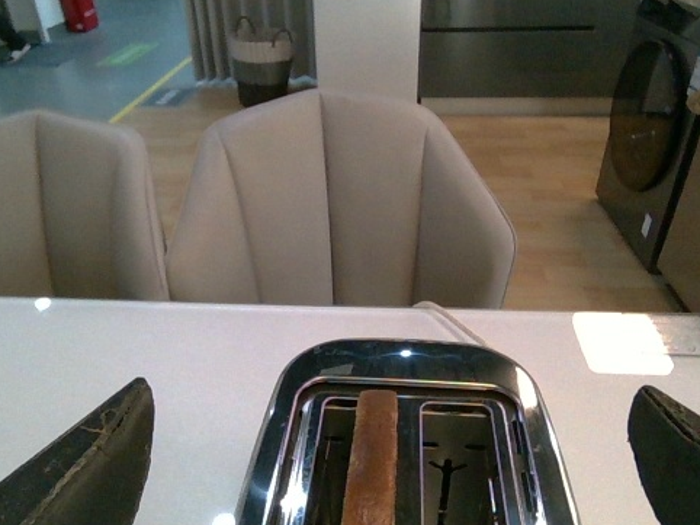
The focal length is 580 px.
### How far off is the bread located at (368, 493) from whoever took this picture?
about 0.208 m

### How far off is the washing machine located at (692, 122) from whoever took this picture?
about 1.745 m

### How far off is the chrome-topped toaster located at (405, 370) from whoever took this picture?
about 0.324 m

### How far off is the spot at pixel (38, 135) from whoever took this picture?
about 0.834 m

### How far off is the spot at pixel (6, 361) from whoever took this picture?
about 0.642 m

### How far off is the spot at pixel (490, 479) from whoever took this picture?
about 0.288 m

